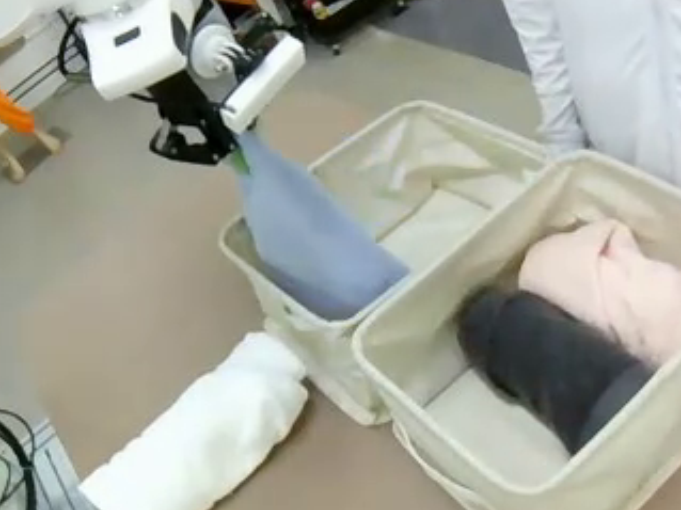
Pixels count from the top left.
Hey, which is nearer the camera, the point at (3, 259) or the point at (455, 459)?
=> the point at (455, 459)
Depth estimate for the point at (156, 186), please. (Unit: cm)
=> 300.3 cm
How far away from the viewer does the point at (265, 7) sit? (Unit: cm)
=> 329.2 cm
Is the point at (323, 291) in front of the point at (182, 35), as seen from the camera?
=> no
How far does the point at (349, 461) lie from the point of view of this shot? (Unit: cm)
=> 69.2 cm
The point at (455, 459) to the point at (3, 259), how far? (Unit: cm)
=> 302.6 cm
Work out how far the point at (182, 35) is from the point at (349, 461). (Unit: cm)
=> 40.2 cm
